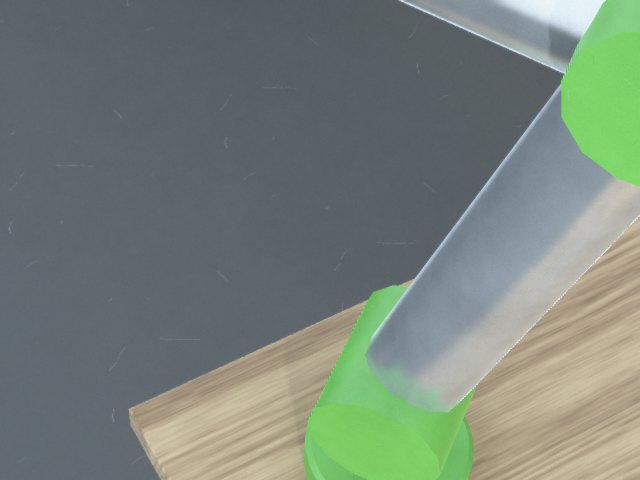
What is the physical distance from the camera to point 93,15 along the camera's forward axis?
2.466m

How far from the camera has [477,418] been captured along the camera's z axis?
3.422ft

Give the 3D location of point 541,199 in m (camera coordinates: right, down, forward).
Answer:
(0.113, -0.021, 0.673)

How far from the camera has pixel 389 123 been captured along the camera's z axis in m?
2.340

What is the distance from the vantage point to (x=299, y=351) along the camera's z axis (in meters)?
1.072

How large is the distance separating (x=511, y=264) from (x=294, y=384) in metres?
0.372

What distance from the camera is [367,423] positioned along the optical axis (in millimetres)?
875

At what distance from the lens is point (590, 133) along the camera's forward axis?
0.598 meters

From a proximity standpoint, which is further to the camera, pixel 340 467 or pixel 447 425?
pixel 340 467

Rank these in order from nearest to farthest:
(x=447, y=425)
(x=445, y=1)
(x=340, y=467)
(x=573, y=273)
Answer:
(x=445, y=1), (x=573, y=273), (x=447, y=425), (x=340, y=467)

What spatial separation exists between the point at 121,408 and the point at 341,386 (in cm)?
113.8

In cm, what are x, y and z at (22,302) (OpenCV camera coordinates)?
(-46.7, 9.8, 207.1)

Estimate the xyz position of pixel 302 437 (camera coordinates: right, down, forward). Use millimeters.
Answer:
(-14, 153, 1025)

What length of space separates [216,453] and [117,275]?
1.131m

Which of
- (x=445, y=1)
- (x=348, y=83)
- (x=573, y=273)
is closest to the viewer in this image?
(x=445, y=1)

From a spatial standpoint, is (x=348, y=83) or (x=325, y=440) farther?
(x=348, y=83)

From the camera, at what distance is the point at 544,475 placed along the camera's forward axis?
1016mm

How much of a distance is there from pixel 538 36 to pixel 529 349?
51.8 cm

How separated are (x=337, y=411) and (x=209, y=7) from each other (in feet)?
5.653

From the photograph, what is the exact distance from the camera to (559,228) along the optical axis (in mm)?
678

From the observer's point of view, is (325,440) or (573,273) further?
(325,440)

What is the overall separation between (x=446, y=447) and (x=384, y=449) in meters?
0.042

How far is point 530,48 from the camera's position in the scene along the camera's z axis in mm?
618
